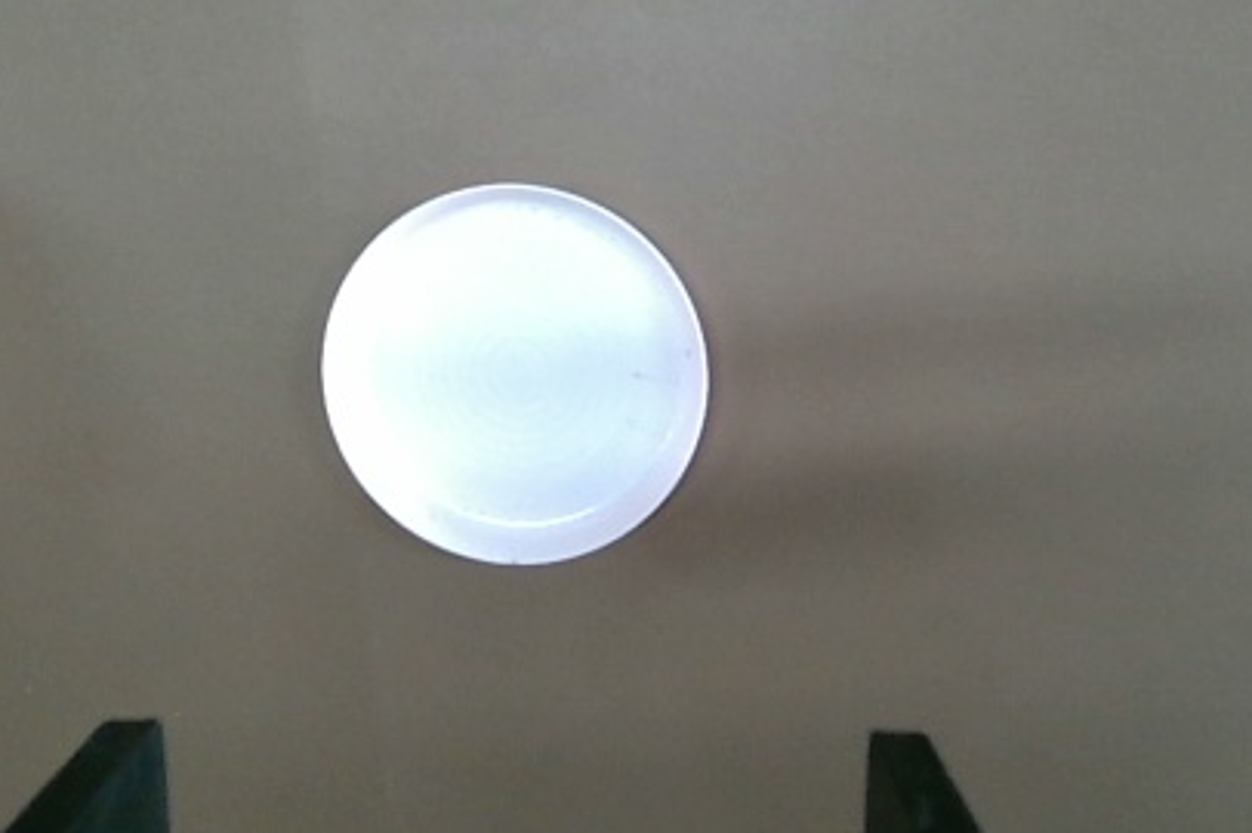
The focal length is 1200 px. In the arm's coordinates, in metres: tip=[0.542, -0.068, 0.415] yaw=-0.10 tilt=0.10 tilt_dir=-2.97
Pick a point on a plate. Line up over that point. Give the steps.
Plate: pixel (513, 334)
Where the gripper would land: (657, 326)
Error right in the image: about -0.070 m
Error up in the image: about -0.005 m
Image right, in the arm's axes = (cos(yaw), sin(yaw)) = (cos(-0.10), sin(-0.10)) = (0.995, -0.100)
Image up, in the arm's axes = (-sin(yaw), cos(yaw)) = (0.100, 0.995)
Move = error right * image right + error up * image up = -0.070 * (0.995, -0.100) + (-0.005) * (0.100, 0.995) = (-0.070, 0.002) m
New position = tip + move = (0.542, -0.068) + (-0.070, 0.002) = (0.472, -0.066) m
Distance to move = sqrt((-0.070)^2 + 0.002^2) = 0.070 m
Lined up before the move (within 0.02 m)? 0.070 >= 0.02, so no
